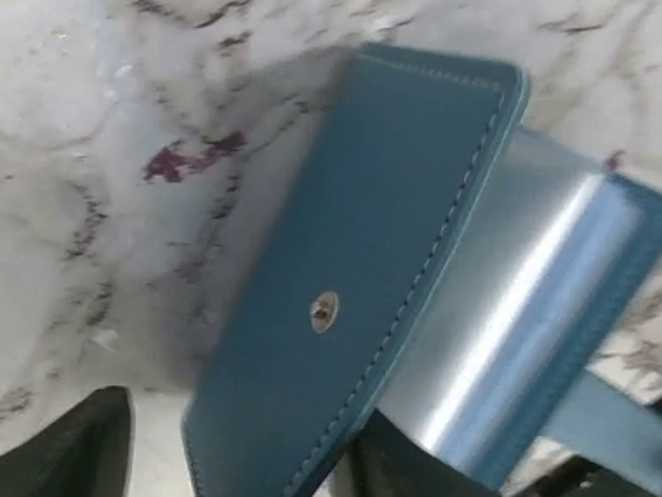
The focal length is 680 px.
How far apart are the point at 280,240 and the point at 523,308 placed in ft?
0.194

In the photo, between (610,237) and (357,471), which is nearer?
(357,471)

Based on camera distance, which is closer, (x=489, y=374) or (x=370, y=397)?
(x=370, y=397)

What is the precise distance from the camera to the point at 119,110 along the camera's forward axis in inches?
5.77

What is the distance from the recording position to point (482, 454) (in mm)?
160

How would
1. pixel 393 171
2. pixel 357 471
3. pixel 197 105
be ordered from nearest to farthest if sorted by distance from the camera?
pixel 357 471
pixel 393 171
pixel 197 105

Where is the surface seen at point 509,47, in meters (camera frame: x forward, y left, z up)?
(0.194, -0.047, 0.053)

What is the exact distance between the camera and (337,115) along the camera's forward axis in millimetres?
167

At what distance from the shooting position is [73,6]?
0.134 meters

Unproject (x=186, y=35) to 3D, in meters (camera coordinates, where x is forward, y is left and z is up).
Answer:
(0.148, 0.031, 0.045)

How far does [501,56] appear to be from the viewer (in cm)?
19.4

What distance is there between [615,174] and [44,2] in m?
0.120

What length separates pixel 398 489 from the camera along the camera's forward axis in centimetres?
8.8

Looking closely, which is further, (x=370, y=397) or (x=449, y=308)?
(x=449, y=308)

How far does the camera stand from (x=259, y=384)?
148mm

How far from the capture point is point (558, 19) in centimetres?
19.9

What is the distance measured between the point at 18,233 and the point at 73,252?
0.044 ft

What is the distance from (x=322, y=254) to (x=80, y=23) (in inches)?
2.66

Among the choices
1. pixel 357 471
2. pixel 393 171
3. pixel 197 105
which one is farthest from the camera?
pixel 197 105

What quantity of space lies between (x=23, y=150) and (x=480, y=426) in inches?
4.62

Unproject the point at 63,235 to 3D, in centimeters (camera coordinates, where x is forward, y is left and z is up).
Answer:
(15.1, 6.1, 0.3)

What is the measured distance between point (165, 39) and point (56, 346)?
3.02 inches

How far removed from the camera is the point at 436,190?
120mm
